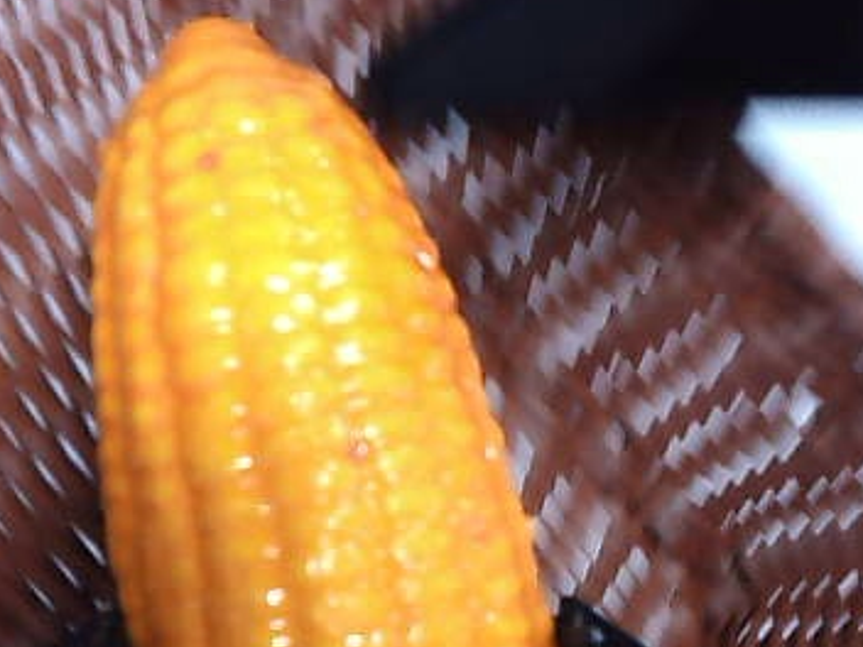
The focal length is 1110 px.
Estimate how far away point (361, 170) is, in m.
0.168
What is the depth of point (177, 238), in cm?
15.3
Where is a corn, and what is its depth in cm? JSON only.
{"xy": [317, 535], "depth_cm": 14.1}
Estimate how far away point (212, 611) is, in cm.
14.3
